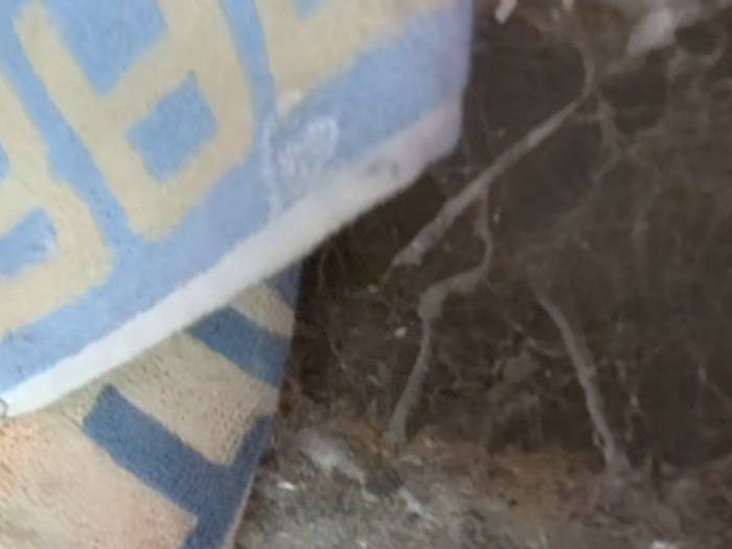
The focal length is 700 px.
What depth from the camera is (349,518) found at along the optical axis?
149 mm

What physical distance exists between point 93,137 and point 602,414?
0.354 ft

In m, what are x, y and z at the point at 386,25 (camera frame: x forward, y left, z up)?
(0.099, -0.002, 0.029)

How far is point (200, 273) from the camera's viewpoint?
11.6cm

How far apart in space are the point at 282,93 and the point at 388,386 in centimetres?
6.5

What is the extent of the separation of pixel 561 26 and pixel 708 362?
0.216ft

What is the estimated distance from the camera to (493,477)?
0.146 m

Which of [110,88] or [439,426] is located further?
[439,426]

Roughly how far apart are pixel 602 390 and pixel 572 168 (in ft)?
0.134

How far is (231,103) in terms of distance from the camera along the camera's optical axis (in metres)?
0.110

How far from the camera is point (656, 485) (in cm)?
14.3

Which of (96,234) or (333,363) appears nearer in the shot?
(96,234)

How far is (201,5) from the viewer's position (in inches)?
4.35

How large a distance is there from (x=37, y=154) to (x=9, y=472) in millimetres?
60

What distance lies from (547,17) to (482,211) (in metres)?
0.035

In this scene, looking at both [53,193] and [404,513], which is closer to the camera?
[53,193]

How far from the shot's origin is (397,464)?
14.8 cm

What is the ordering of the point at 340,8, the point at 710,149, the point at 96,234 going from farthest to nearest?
the point at 710,149 > the point at 96,234 > the point at 340,8

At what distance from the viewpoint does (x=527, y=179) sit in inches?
5.83

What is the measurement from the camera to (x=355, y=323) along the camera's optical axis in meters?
0.150

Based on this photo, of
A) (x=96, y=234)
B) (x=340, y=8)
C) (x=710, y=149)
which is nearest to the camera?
(x=340, y=8)

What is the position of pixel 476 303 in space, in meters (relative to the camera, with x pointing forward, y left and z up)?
(0.148, -0.021, -0.007)

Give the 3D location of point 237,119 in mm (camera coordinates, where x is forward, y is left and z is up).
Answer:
(110, 20, 21)
